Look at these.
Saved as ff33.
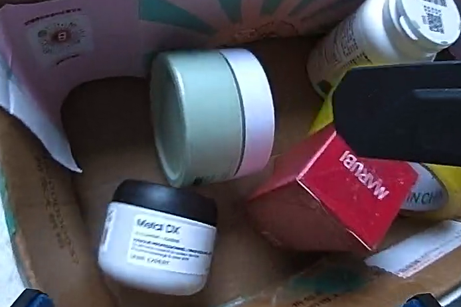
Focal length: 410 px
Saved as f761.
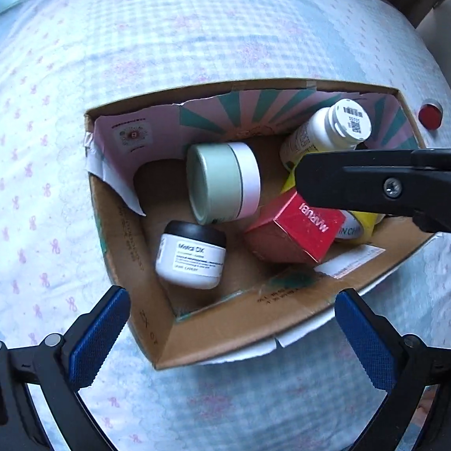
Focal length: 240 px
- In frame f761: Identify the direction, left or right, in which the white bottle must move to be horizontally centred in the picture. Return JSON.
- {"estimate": "left"}
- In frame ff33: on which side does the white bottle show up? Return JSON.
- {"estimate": "right"}
